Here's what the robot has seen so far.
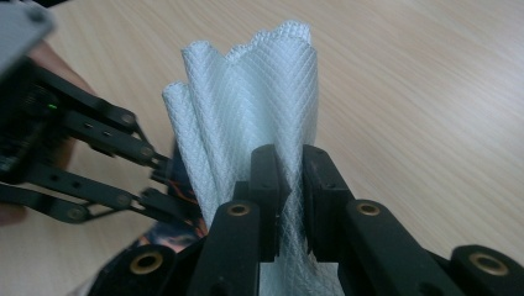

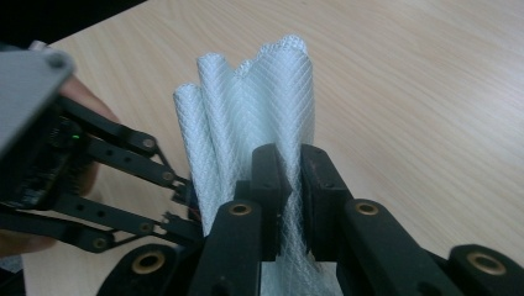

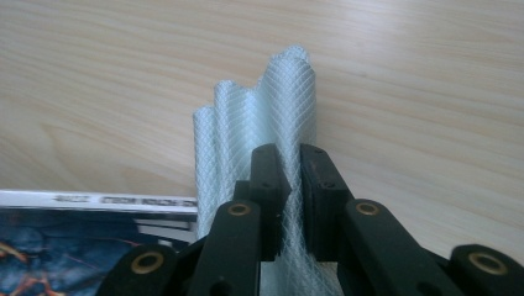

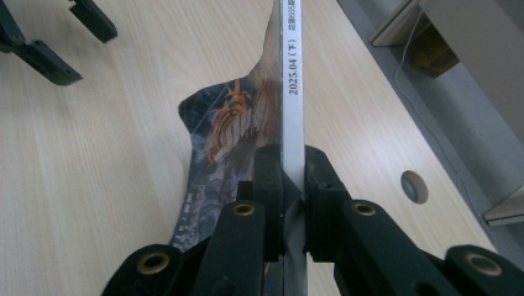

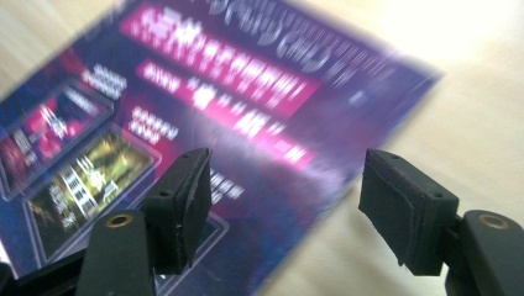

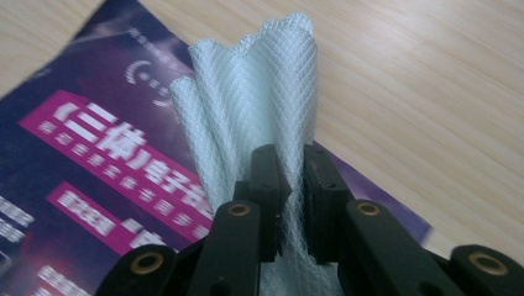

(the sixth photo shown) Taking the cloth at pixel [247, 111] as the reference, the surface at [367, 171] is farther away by 29 mm.
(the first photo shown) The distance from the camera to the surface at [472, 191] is 203 mm.
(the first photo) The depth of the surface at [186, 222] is 169 mm.
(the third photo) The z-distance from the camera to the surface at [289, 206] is 86 mm.
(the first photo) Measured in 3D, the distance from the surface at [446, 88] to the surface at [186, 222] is 265 mm.
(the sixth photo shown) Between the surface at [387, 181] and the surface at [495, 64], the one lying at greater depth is the surface at [495, 64].
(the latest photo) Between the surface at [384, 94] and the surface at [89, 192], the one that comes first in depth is the surface at [89, 192].
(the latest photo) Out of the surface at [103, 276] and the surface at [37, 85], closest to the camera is the surface at [103, 276].
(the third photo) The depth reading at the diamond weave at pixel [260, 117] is 124 mm.
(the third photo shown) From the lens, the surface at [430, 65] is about 168 mm away.
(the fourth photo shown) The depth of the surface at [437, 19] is 1370 mm.
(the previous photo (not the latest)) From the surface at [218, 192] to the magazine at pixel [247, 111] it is 42 mm.
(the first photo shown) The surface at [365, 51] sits 290 mm from the camera.
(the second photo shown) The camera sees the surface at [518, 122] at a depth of 228 mm.
